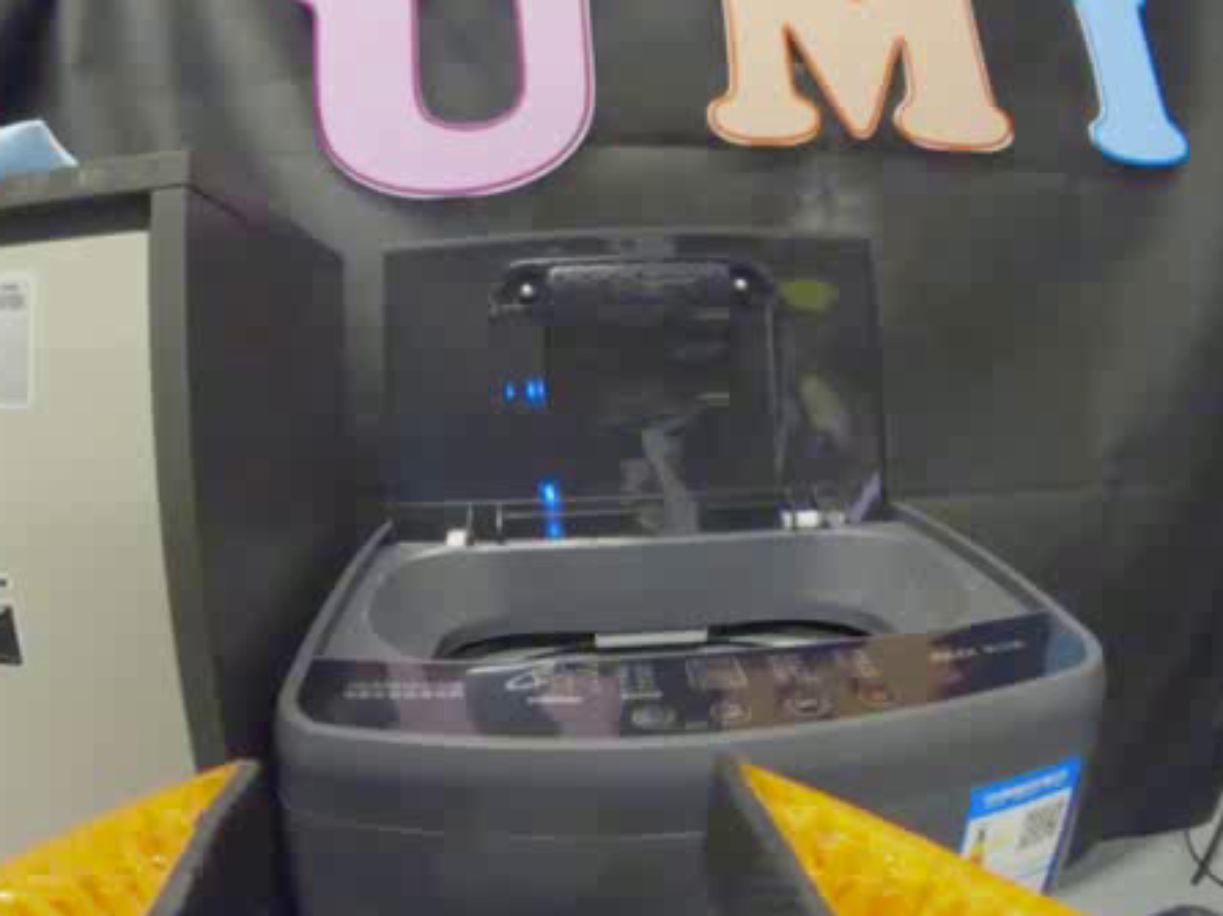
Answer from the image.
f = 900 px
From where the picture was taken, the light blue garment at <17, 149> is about thirty-three centimetres away.
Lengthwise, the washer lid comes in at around thirty-four centimetres.
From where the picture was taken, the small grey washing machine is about fifty-seven centimetres away.
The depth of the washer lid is fifty-nine centimetres.
